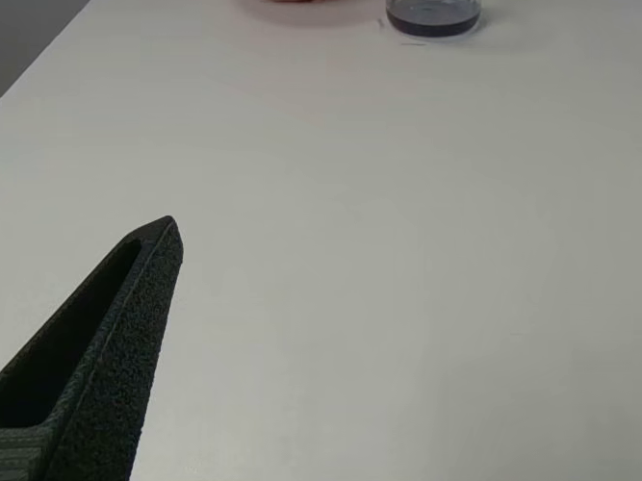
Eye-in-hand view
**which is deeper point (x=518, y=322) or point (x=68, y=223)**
Point (x=68, y=223)

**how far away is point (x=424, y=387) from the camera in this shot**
0.247 m

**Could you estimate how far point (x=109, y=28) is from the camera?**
0.509 m

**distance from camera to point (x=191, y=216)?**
0.337 m

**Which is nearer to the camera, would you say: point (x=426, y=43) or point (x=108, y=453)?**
Point (x=108, y=453)

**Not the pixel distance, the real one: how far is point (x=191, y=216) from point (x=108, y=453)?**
0.256 m

